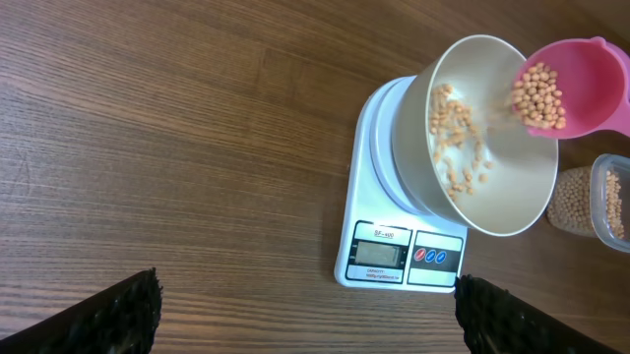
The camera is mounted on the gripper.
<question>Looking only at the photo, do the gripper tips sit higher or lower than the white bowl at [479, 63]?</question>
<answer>lower</answer>
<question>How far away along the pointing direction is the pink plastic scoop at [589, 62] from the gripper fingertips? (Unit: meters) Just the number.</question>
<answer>0.168</answer>
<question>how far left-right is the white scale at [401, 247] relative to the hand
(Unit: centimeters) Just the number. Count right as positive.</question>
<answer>+8.4</answer>
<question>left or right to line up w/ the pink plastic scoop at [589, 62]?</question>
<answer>right</answer>
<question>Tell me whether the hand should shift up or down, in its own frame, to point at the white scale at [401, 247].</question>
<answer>down</answer>
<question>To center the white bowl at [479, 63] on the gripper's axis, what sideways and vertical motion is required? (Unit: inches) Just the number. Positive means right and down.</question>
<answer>+5.9, -1.5</answer>
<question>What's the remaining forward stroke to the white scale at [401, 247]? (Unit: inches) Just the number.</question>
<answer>7.1</answer>
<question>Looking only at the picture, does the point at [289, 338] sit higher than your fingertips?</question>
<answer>no</answer>
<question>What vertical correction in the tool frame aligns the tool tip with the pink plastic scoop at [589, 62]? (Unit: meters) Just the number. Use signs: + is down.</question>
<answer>-0.047</answer>
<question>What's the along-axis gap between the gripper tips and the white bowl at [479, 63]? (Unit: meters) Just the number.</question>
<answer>0.235</answer>
